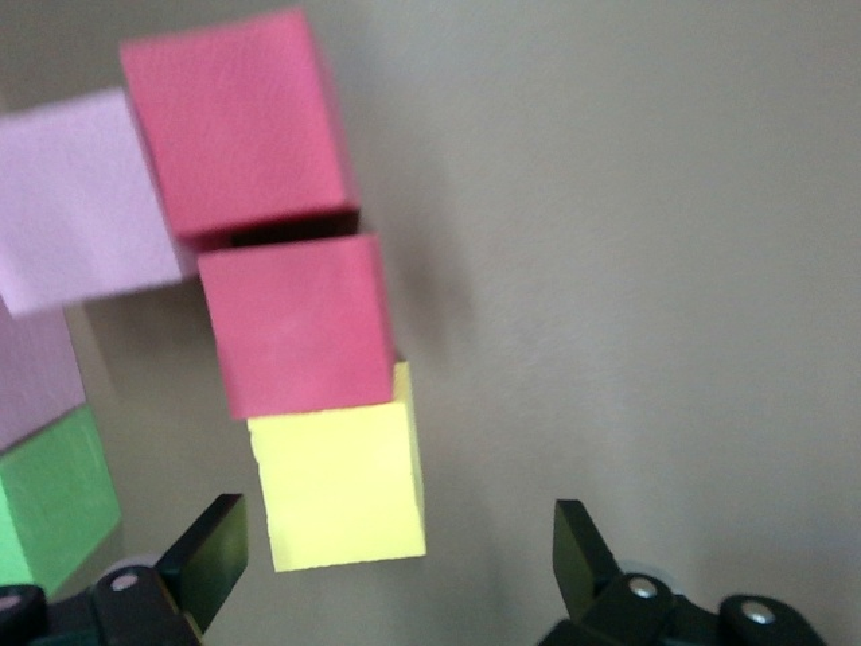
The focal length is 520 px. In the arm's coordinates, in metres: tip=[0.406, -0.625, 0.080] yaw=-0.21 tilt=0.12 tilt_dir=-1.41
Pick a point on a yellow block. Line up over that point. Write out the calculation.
Yellow block: pixel (339, 477)
Where the gripper would land: (403, 482)
Offset right in the picture: about -0.023 m
Offset up in the picture: about 0.003 m
Picture right, in the arm's axes = (cos(yaw), sin(yaw)) = (cos(-0.21), sin(-0.21)) = (0.978, -0.208)
Picture up, in the arm's axes = (-sin(yaw), cos(yaw)) = (0.208, 0.978)
Move = offset right * picture right + offset up * picture up = -0.023 * (0.978, -0.208) + 0.003 * (0.208, 0.978) = (-0.022, 0.008) m
Goal = tip + move = (0.406, -0.625) + (-0.022, 0.008) = (0.384, -0.617) m
Length of the move = sqrt((-0.022)^2 + 0.008^2) = 0.023 m
Lined up before moving (within 0.02 m)? 0.023 >= 0.02, so no
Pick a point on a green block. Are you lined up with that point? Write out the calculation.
Green block: pixel (54, 491)
Where the gripper would land: (403, 482)
Offset right in the picture: about -0.145 m
Offset up in the picture: about -0.012 m
Picture right, in the arm's axes = (cos(yaw), sin(yaw)) = (cos(-0.21), sin(-0.21)) = (0.978, -0.208)
Picture up, in the arm's axes = (-sin(yaw), cos(yaw)) = (0.208, 0.978)
Move = offset right * picture right + offset up * picture up = -0.145 * (0.978, -0.208) + (-0.012) * (0.208, 0.978) = (-0.144, 0.018) m
Goal = tip + move = (0.406, -0.625) + (-0.144, 0.018) = (0.262, -0.607) m
Length of the move = sqrt((-0.144)^2 + 0.018^2) = 0.145 m
Lined up (within 0.02 m)? 0.145 >= 0.02, so no
